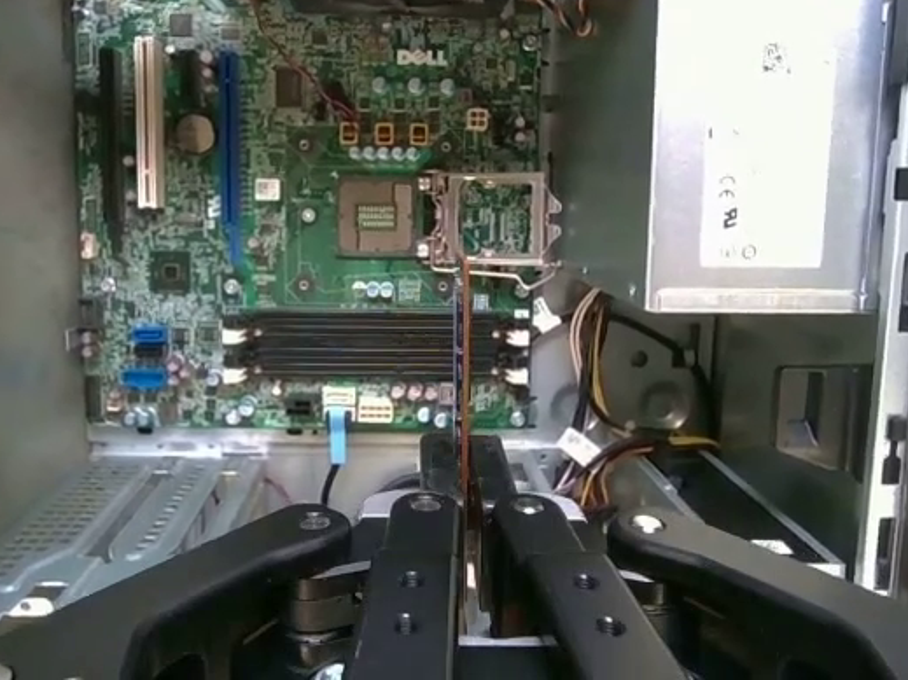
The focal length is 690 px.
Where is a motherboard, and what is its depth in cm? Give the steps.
Position in the image: (377, 191)
Edges: (80, 200), (545, 197)
Span in the image = √((545 − 80)² + (200 − 197)²) = 465 px
Physical span ≈ 24.3 cm
Depth = focal length × physical span ÷ span in the image = 690 × 24.3 ÷ 465 = 36.1 cm
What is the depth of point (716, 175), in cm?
23.0
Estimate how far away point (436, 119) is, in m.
0.363
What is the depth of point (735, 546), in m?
0.098
